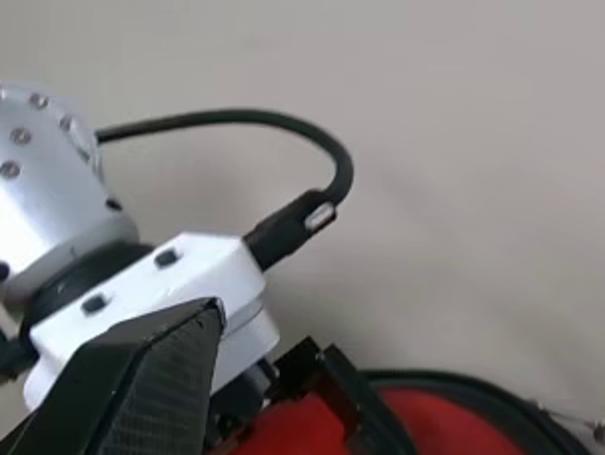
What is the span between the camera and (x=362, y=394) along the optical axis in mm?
238

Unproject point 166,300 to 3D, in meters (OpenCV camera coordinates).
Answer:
(-0.031, 0.017, 0.186)

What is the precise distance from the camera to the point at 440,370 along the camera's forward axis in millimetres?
310

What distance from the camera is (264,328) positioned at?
7.63 inches

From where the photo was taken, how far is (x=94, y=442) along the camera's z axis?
68mm

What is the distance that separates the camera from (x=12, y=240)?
22.2 centimetres

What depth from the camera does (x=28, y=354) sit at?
0.227 meters

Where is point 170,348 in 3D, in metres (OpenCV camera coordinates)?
(-0.014, 0.013, 0.087)

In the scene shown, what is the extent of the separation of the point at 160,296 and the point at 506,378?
17.0 cm

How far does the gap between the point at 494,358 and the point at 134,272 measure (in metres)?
0.170

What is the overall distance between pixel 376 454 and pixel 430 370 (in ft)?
0.273

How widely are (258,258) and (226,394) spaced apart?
0.121ft

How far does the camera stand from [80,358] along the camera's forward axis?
0.079 metres

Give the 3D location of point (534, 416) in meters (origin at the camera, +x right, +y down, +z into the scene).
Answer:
(0.081, 0.067, 0.267)

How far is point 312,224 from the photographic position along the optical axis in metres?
0.212

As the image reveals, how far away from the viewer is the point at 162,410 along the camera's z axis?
83 mm

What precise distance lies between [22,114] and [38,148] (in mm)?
13

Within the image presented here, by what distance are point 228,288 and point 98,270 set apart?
0.054m
